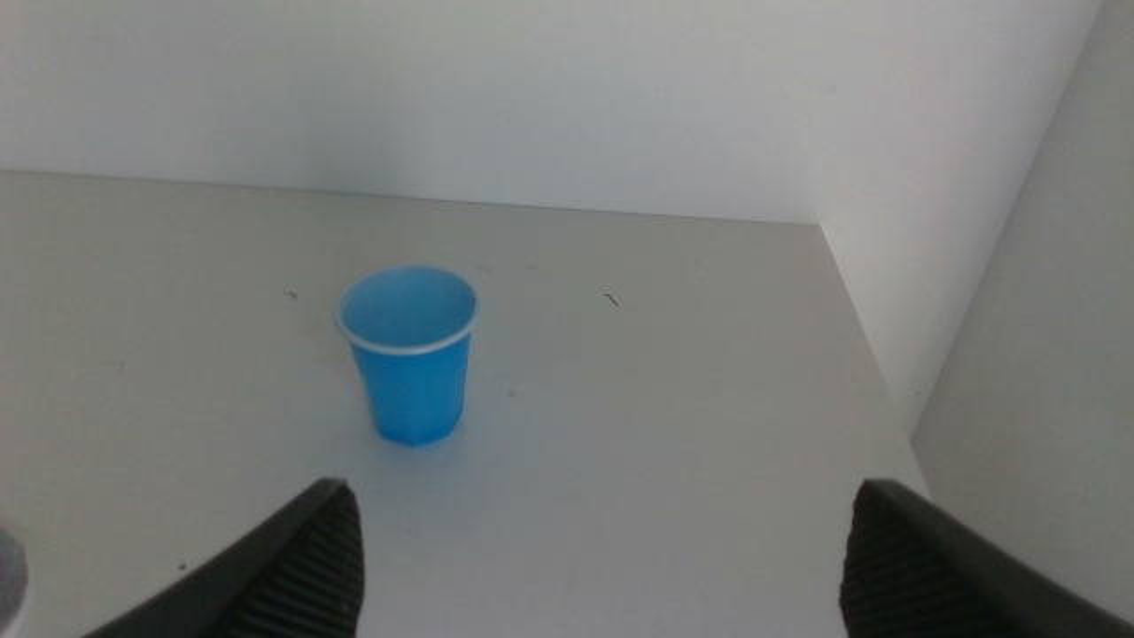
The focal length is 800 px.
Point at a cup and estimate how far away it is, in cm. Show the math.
Location: (408, 307)
Edges: (391, 270), (451, 429)
Size in the image = √((451 − 391)² + (429 − 270)²) = 170 px
Real size ≈ 9.1 cm
Depth = focal length × real size / size in the image = 800 × 9.1 / 170 = 42.8 cm
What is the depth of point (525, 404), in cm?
45.7
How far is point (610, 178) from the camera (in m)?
0.61
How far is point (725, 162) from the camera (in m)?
0.60
